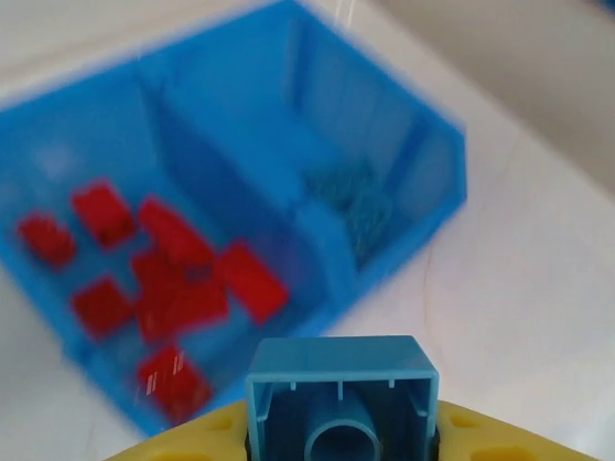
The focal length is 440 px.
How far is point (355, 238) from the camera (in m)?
0.40
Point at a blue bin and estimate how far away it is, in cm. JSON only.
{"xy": [256, 115], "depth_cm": 44.7}
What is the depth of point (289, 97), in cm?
45.2
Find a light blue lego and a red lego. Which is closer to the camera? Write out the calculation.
Light blue lego: at (342, 408), depth ≈ 7.2 cm
Red lego: at (105, 214), depth ≈ 33.3 cm
Compare the depths: 7.2 < 33.3
Closer: light blue lego
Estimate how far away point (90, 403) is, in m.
0.30
